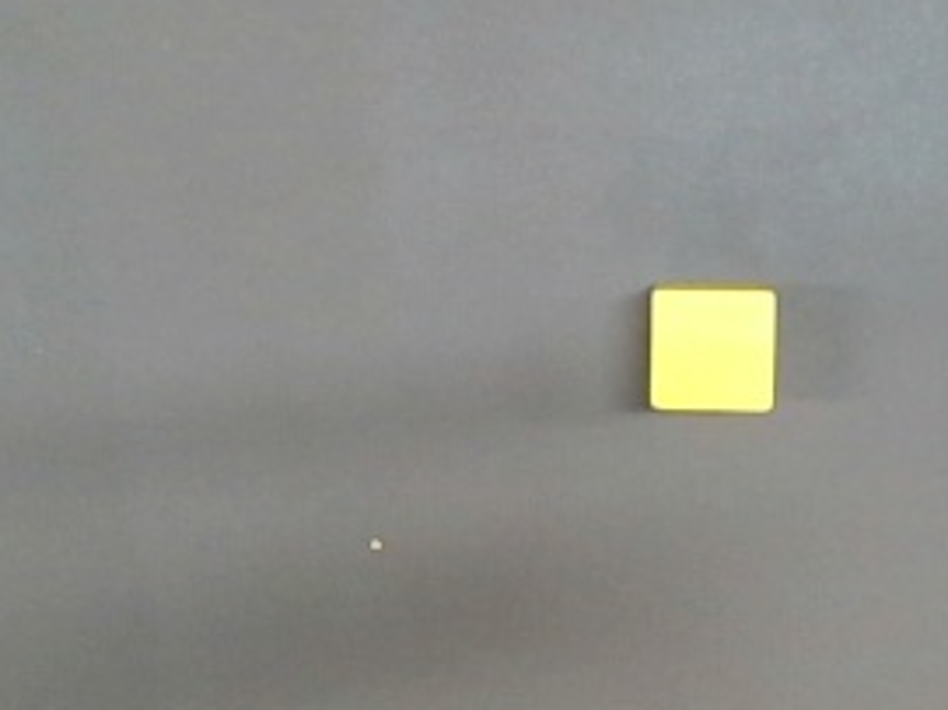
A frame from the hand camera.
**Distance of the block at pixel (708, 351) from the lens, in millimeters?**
Approx. 563 mm.

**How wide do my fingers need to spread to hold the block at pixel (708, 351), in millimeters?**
Approx. 54 mm.

